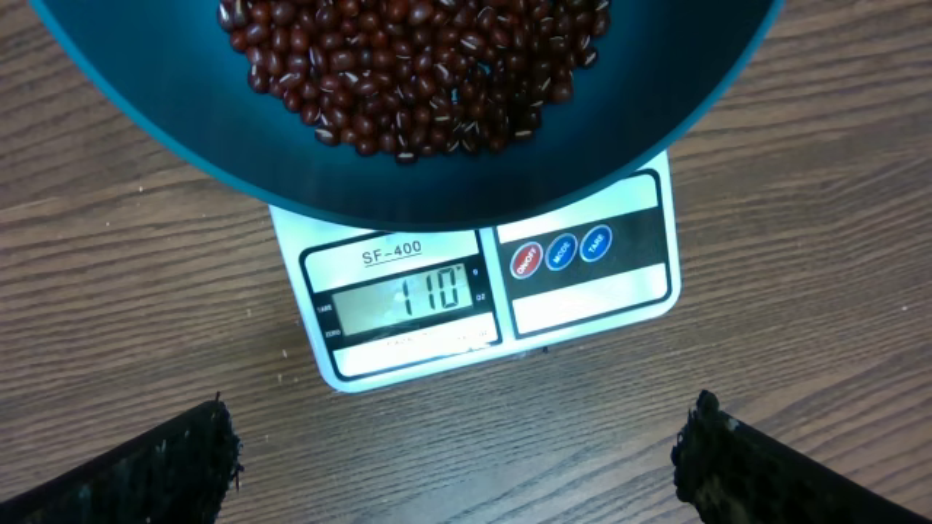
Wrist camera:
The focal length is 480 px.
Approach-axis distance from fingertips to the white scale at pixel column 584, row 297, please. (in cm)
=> Approx. 9.7 centimetres.
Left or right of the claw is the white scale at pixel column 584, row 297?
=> Right.
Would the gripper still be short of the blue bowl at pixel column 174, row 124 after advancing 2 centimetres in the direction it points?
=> Yes.
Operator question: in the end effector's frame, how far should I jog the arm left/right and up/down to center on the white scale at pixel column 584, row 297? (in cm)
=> 4.8 centimetres to the right; 2.6 centimetres down.
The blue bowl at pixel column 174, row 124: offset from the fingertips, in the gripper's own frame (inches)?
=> 2.4 inches to the left; 2.2 inches up; 1.2 inches forward.
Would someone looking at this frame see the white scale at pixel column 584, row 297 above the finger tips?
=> Yes.
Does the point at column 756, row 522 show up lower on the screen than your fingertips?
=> Yes.
